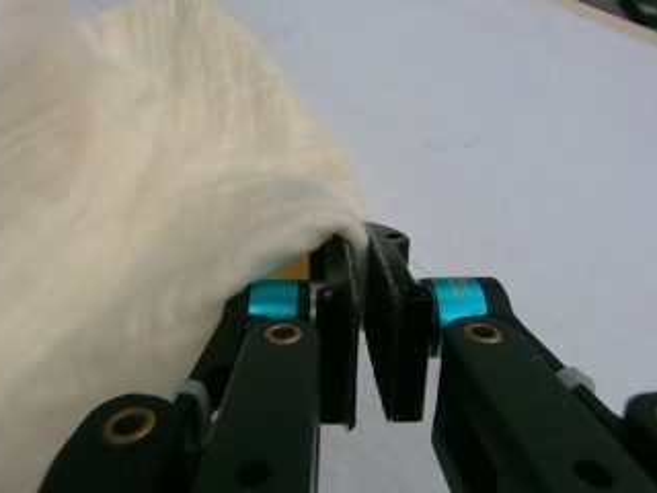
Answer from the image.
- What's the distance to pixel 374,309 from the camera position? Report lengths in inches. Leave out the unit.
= 3.6
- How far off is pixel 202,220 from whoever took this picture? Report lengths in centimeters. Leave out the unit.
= 16.7
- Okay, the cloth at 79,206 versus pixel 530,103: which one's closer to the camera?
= cloth at 79,206
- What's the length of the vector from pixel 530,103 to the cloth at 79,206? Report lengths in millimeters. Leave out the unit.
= 235
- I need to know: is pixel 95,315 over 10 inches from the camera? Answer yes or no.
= No.
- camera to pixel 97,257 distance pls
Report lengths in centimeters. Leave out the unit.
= 16.1
